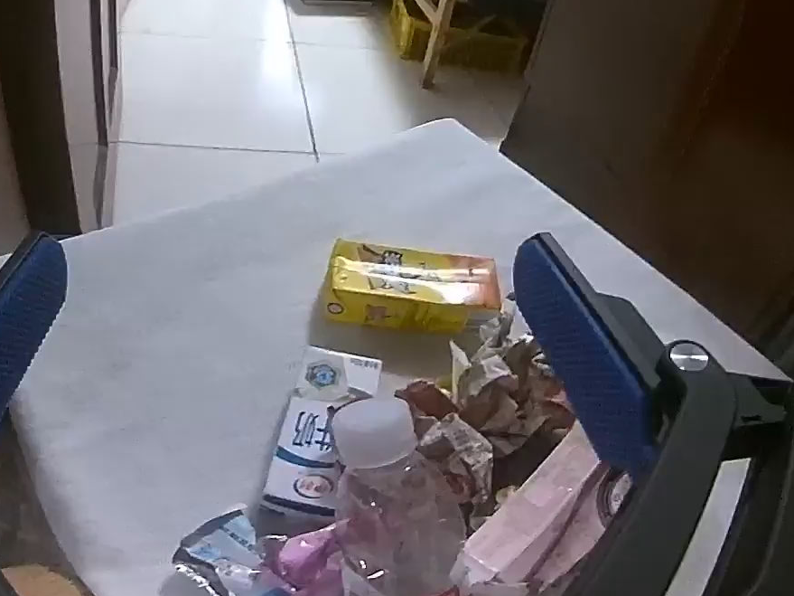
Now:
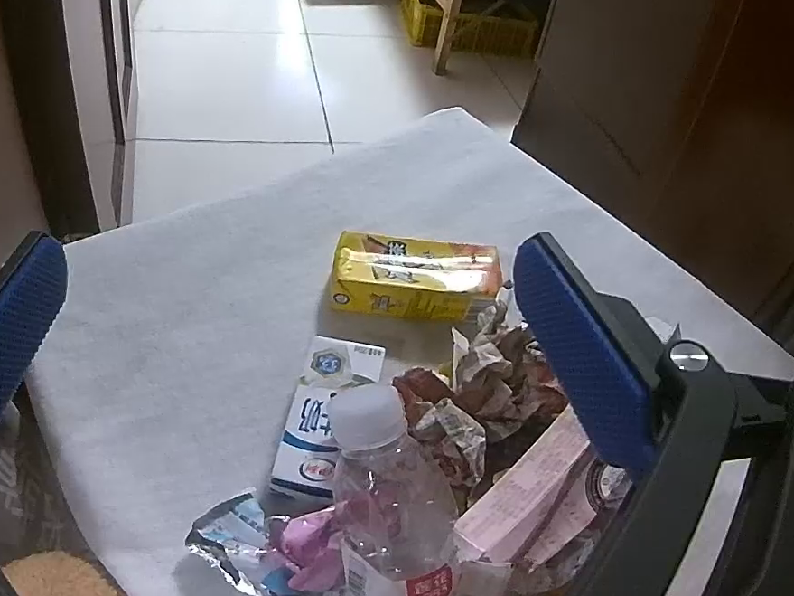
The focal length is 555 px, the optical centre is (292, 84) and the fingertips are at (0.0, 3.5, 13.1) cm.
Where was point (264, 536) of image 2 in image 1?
[257, 556]
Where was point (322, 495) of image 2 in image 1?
[316, 512]
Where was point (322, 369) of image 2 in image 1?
[316, 381]
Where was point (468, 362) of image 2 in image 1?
[473, 375]
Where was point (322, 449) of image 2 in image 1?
[318, 464]
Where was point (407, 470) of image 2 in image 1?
[413, 488]
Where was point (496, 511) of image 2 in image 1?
[508, 529]
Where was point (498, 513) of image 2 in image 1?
[510, 531]
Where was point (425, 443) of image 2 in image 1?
[433, 460]
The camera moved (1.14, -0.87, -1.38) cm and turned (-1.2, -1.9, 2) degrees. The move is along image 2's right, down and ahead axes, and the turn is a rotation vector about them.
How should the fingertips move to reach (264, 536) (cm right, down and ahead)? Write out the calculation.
In image 1: (257, 556)
Lens distortion: noticeable, but triangulation still works here
Corrected for the turn = (257, 556) rotated by (1.2, 1.9, -2) degrees = (292, 536)
Shift in x = 292 - 264 = 28 px
Pixels from centre = 292 - 292 = 0 px
Depth = (focal length · move right - pixels from centre · move ahead) / shift = (555 · 1.14 - 0 · (-1.38)) / 28 = (632.7 - 0) / 28 = 632.7 / 28 = 22.6 cm
Right of the camera ≈ -1.5 cm
Down from the camera ≈ 24.4 cm
Offset = (right, down, depth) - fingertips = (-1.5, 24.4, 22.6) - (0.0, 3.5, 13.1) = (-1.5, 20.9, 9.5) cm
If I closed now, would that point be between the fingertips? no
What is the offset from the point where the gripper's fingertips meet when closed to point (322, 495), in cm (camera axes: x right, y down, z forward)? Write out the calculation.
In image 1: (316, 512)
Lens distortion: too large to triangulate
Depth by eye ≈ 25.3 cm
Right of the camera ≈ 1.7 cm
Down from the camera ≈ 23.4 cm
Offset = (right, down, depth) - fingertips = (1.7, 23.4, 25.3) - (0.0, 3.5, 13.1) = (1.7, 19.9, 12.2) cm
If I closed now, would that point be between the fingertips? no
